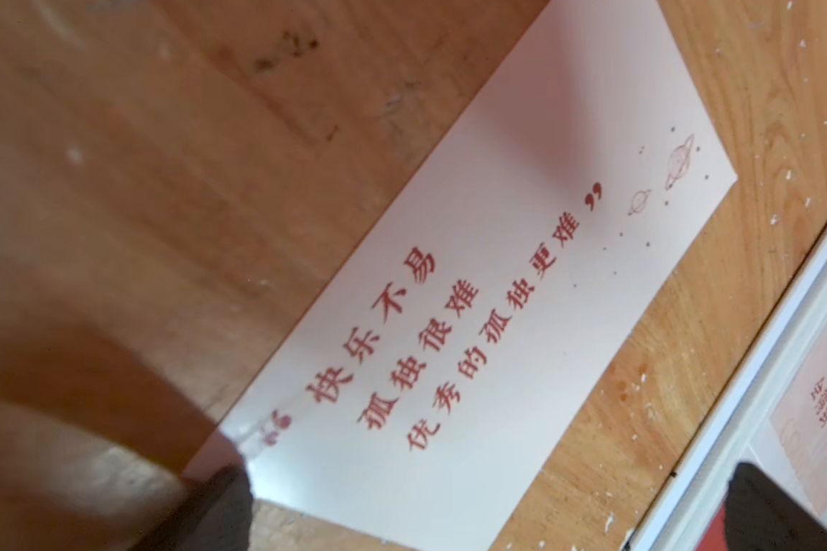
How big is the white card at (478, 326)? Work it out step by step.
Real size ≈ 14.1 cm
Edges: (328, 520), (683, 62)
Size in the image = √((683 - 328)² + (520 - 62)²) = 579 px
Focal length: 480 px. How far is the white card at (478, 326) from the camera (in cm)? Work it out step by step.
Distance from the camera = focal length × real size / size in the image = 480 × 14.1 / 579 = 11.7 cm
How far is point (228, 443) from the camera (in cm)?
9.1
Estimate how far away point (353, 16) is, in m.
0.084
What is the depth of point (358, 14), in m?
0.084
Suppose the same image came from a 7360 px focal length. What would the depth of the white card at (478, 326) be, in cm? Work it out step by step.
Distance from the camera = focal length × real size / size in the image = 7360 × 14.1 / 579 = 179.2 cm
